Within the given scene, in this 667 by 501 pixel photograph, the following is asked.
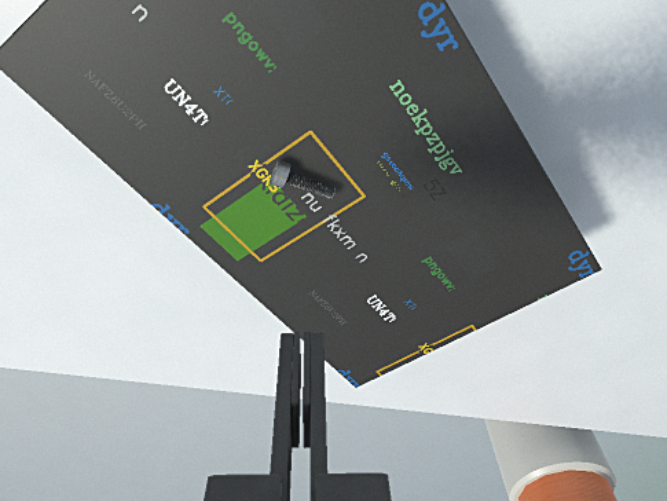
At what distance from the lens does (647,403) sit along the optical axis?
418 mm

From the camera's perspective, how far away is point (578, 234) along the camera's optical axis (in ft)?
0.826

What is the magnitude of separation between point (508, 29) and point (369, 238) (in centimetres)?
12.0

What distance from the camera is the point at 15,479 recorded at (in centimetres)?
181.6

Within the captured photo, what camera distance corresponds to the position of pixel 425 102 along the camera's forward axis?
207 millimetres

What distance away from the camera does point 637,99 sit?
26.1 centimetres

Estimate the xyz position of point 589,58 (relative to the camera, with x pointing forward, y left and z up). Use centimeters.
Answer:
(24.7, -12.6, 9.5)

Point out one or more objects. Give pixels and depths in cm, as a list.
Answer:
- box (315, 77): 20.0 cm
- bolt (299, 180): 22.0 cm

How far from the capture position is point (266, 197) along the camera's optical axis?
0.766 feet

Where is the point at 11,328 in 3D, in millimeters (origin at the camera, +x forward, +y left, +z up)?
(349, 221, -53)

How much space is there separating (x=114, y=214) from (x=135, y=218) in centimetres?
1.2

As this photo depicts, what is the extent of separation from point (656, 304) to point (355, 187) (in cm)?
24.8

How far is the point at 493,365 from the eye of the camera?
385 mm

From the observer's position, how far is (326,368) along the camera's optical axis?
38.3 cm
